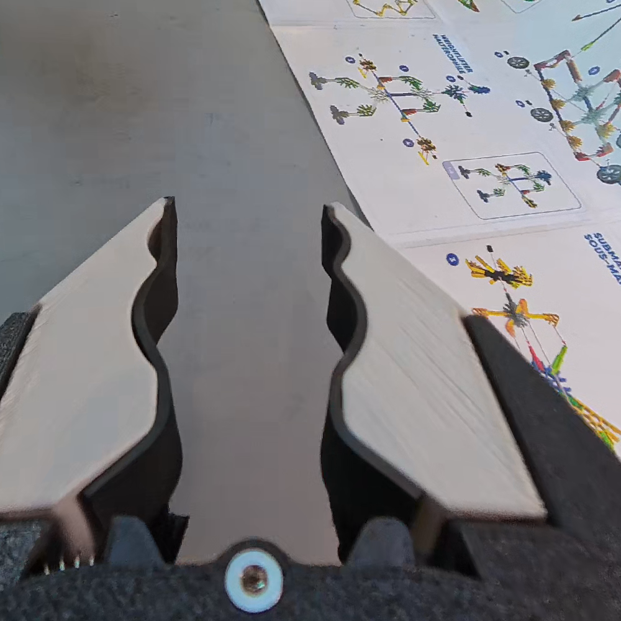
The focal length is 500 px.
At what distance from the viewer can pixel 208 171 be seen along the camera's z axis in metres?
0.241

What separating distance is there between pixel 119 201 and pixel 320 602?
0.669 feet

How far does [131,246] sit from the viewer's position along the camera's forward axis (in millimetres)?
108

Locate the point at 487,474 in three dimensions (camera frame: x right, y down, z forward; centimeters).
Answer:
(2.3, 2.1, 7.3)

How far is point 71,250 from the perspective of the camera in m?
0.200

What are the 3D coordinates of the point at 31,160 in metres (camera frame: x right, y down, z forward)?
(-0.132, -0.071, 0.215)

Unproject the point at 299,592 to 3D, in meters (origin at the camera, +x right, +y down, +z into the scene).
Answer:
(-0.002, 0.028, 0.054)

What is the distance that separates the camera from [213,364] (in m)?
0.196

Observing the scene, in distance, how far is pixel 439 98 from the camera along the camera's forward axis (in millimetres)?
321

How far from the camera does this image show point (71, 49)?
0.256 meters

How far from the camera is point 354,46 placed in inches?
12.87

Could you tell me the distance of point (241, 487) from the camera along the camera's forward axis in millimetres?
178

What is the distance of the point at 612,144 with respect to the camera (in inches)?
13.01
